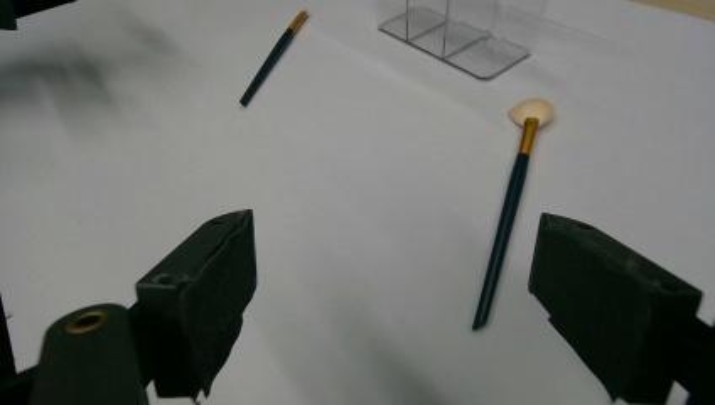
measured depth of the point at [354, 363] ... 15.5 cm
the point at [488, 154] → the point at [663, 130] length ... 10.6 cm
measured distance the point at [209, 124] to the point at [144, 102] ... 7.7 cm
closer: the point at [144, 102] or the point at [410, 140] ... the point at [410, 140]
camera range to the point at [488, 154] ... 22.3 cm
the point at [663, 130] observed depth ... 22.0 cm
